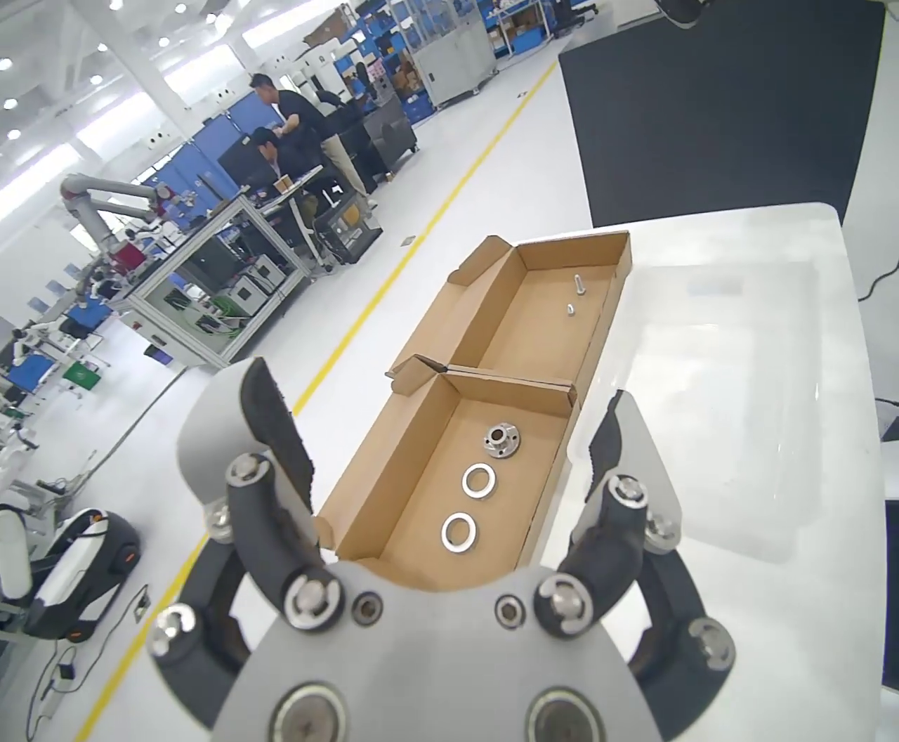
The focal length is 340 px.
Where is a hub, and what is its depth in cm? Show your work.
Pixel: (500, 440)
Opposite edges: (483, 440), (520, 440)
Apparent span = 520 - 483 = 37 px
Actual span: about 5.3 cm
Distance from the camera = focal length * actual span / apparent span = 340 * 5.3 / 37 = 48.7 cm
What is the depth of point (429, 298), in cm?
216.1
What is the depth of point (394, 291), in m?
2.415
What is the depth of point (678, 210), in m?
1.109
